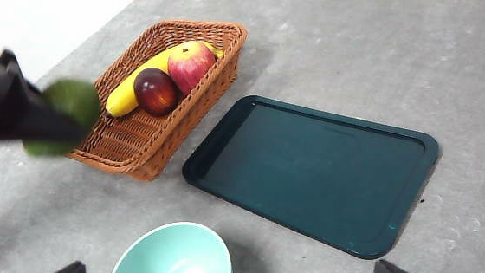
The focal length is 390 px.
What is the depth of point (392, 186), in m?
0.399
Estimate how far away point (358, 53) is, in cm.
55.1
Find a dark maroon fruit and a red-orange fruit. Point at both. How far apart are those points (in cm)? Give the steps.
Dark maroon fruit: pixel (156, 91), depth ≈ 53.7 cm
Red-orange fruit: pixel (190, 63), depth ≈ 53.2 cm
Gap in the image plane ≈ 6.0 cm
Depth gap = 53.7 - 53.2 = 0.5 cm
Straight-line distance = √(gap in the image plane² + depth gap²) = √(6.0² + 0.5²) = 6.0 cm
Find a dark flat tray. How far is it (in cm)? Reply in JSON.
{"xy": [313, 172], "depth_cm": 44.1}
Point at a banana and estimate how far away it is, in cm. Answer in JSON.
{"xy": [124, 98], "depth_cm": 57.1}
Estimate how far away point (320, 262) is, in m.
0.376
